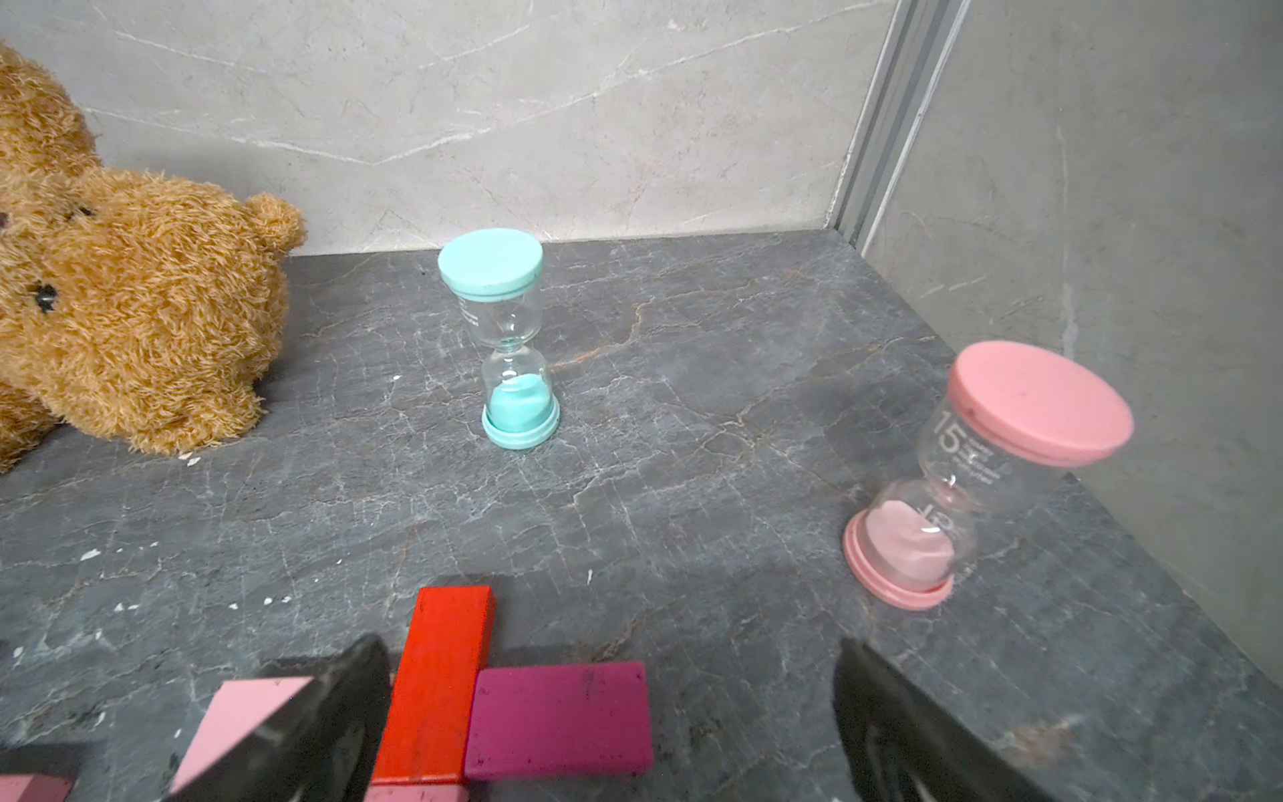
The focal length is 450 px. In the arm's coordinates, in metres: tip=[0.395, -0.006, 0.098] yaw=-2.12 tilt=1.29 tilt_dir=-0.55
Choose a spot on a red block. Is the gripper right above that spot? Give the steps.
Red block: at (441, 681)
Going straight down, the gripper lands at: (617, 749)
Error right in the picture ≈ -0.062 m
Error up in the picture ≈ 0.017 m
Picture right, in the arm's axes = (cos(yaw), sin(yaw)) = (cos(-2.12), sin(-2.12)) = (-0.522, -0.853)
Picture up, in the arm's axes = (-sin(yaw), cos(yaw)) = (0.853, -0.522)
Move = error right * picture right + error up * picture up = -0.062 * (-0.522, -0.853) + 0.017 * (0.853, -0.522) = (0.047, 0.044) m
Target = tip + move = (0.395, -0.006) + (0.047, 0.044) = (0.442, 0.038) m
Distance to move = sqrt(0.047^2 + 0.044^2) = 0.064 m
Lined up (within 0.02 m)? 0.064 >= 0.02, so no
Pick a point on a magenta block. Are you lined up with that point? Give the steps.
Magenta block: at (558, 718)
Going straight down, the gripper lands at: (617, 749)
Error right in the picture ≈ -0.020 m
Error up in the picture ≈ 0.008 m
Picture right, in the arm's axes = (cos(yaw), sin(yaw)) = (cos(-2.12), sin(-2.12)) = (-0.522, -0.853)
Picture up, in the arm's axes = (-sin(yaw), cos(yaw)) = (0.853, -0.522)
Move = error right * picture right + error up * picture up = -0.020 * (-0.522, -0.853) + 0.008 * (0.853, -0.522) = (0.017, 0.013) m
Target = tip + move = (0.395, -0.006) + (0.017, 0.013) = (0.412, 0.007) m
Distance to move = sqrt(0.017^2 + 0.013^2) = 0.021 m
Lined up (within 0.02 m)? 0.021 >= 0.02, so no
